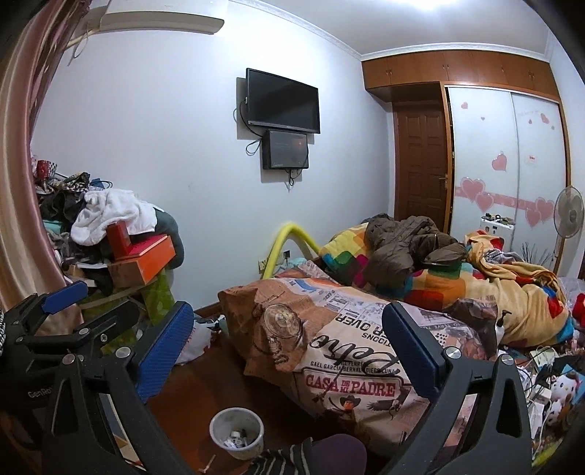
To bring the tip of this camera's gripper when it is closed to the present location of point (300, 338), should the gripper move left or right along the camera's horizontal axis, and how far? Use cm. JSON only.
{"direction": "right", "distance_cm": 4.5}

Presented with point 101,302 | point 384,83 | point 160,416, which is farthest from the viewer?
point 384,83

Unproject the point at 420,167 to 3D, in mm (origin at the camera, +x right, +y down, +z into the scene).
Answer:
(1870, -1028, 2595)

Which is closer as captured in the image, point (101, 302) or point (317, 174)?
point (101, 302)

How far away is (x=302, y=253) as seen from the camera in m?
2.006

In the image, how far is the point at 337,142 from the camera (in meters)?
2.040

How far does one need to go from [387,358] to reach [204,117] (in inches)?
59.03

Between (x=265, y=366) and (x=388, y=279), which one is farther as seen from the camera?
(x=388, y=279)

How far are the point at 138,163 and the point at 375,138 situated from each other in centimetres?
268.7

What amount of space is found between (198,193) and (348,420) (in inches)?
52.97

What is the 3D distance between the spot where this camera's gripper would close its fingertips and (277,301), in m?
0.657

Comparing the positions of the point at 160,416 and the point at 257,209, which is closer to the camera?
the point at 160,416

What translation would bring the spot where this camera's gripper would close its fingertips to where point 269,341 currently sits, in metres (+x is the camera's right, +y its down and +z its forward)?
(-0.052, 0.278, 0.529)

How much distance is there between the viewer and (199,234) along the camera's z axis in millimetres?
1351

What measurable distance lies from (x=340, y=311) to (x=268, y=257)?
1071 mm

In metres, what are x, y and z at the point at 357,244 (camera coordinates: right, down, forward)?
(0.384, 0.013, 1.172)

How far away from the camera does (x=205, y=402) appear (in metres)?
0.800

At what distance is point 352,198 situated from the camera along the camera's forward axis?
2393 millimetres

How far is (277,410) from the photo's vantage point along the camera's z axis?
781mm

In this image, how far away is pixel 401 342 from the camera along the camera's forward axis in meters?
0.095

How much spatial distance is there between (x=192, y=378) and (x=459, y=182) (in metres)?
2.775

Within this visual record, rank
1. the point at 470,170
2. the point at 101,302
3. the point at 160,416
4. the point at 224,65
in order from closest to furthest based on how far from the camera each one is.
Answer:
the point at 101,302
the point at 160,416
the point at 224,65
the point at 470,170

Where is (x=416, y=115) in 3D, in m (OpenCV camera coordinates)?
(1.833, -1.765, 2.396)

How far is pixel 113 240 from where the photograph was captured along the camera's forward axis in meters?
0.618

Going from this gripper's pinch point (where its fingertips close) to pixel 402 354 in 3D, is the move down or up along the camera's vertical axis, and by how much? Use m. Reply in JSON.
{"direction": "down", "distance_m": 0.020}

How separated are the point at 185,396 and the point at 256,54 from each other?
2.218 meters

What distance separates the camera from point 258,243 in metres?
1.670
